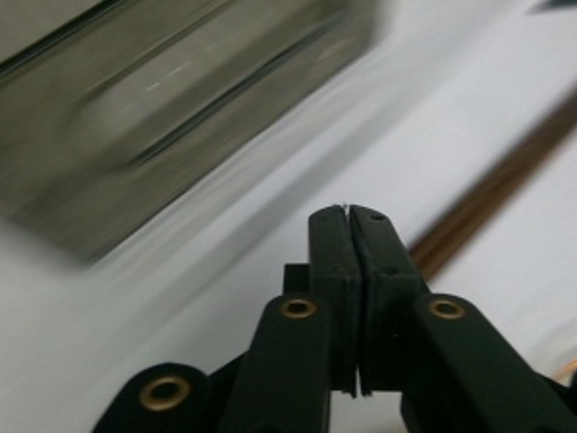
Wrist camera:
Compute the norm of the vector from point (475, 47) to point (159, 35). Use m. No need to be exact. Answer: They're about 0.13 m apart.
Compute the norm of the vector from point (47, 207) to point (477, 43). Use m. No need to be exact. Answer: They're about 0.17 m apart.
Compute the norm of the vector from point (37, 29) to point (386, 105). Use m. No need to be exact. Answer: They're about 0.15 m apart.
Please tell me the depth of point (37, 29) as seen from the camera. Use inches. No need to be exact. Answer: Close to 7 in.
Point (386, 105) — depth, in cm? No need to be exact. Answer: Its depth is about 16 cm.
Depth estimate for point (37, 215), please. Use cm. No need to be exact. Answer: 11 cm from the camera.
